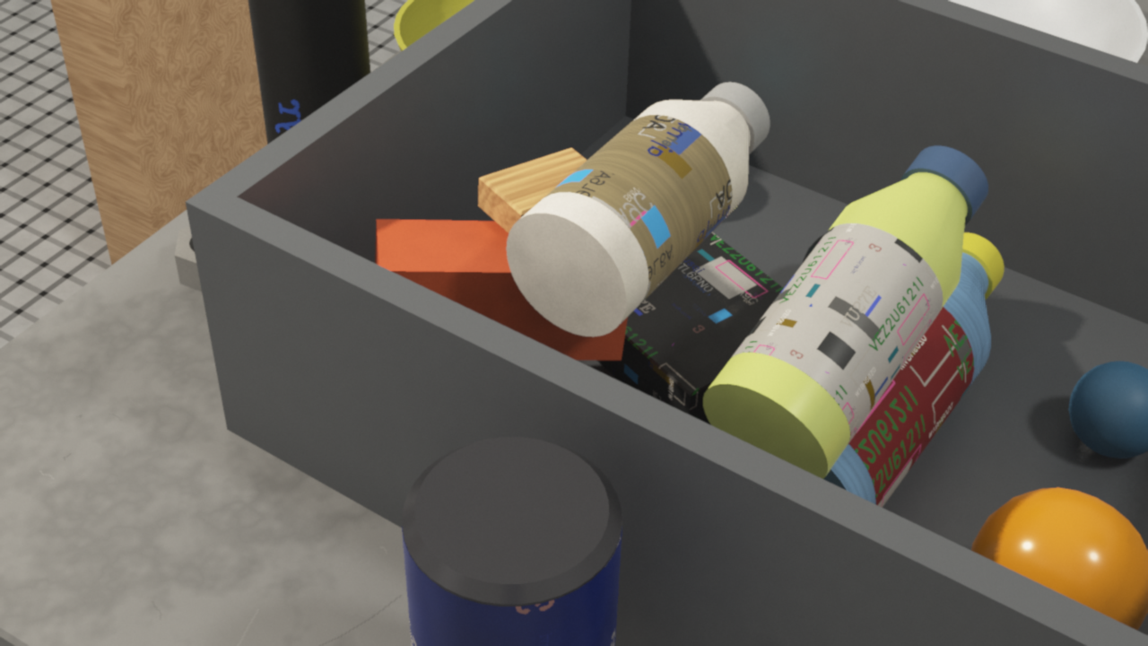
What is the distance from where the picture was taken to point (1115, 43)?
0.841 meters

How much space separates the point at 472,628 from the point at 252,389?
0.678ft

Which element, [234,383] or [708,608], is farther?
[234,383]

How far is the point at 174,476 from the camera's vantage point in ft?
2.101

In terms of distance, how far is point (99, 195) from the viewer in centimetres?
206.2

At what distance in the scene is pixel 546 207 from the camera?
568 mm

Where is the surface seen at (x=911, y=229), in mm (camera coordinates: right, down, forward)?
(119, -33, 555)

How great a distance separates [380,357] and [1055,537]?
0.242 metres

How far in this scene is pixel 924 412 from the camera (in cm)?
60.4

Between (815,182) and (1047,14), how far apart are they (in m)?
0.203

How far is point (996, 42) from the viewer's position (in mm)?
680

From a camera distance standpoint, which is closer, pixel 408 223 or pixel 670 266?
pixel 670 266

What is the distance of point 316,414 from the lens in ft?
2.006

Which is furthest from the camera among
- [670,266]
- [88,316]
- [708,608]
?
[88,316]

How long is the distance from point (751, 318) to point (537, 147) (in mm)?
155

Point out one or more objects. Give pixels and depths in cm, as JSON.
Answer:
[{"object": "bottle", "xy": [850, 316], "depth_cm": 53.6}]

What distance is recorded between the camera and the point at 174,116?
1992 millimetres

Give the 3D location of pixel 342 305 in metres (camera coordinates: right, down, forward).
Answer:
(-0.082, -0.006, 0.559)
